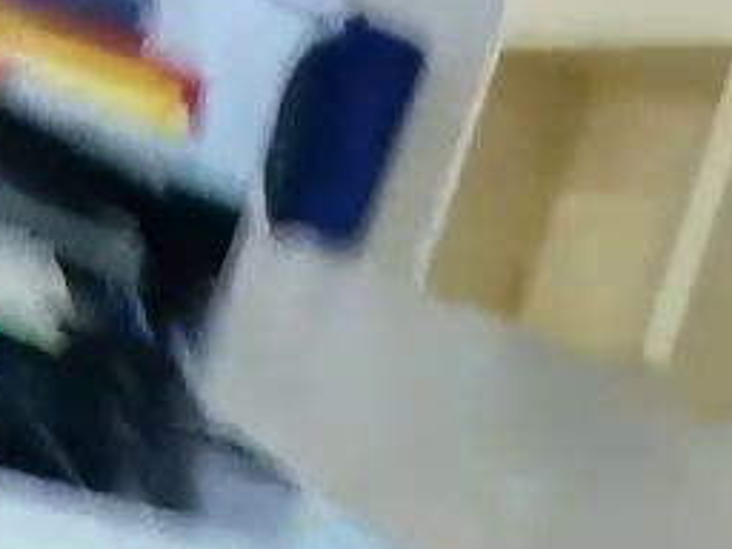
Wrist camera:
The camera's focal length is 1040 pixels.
Question: Depth reading at the point at (696,64) (m)? Answer in JSON.
Answer: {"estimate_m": 0.592}

Question: How much distance lies between the point at (201,190) and the point at (696,295), point to point (m)? Answer in JSON.
Answer: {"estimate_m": 1.803}

Question: Find the distance between the point at (533,35) and the camera. Use m. Answer in JSON.
Answer: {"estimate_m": 0.689}

Question: Find how much deeper the point at (155,258) is than the point at (484,327) in this image. Use m. Answer in JSON.
Answer: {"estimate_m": 1.387}

